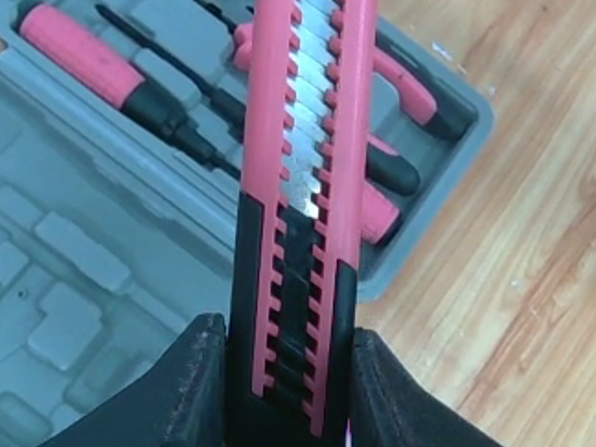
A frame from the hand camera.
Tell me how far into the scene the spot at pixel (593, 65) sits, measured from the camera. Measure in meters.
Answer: 0.390 m.
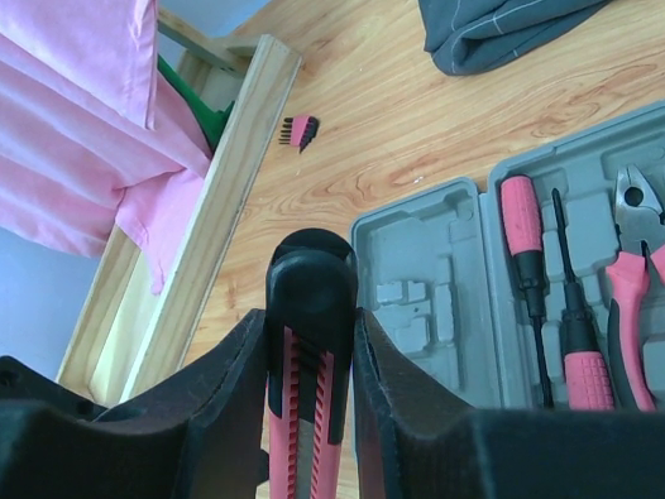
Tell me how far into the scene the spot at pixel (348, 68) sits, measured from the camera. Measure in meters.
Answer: 0.528 m.
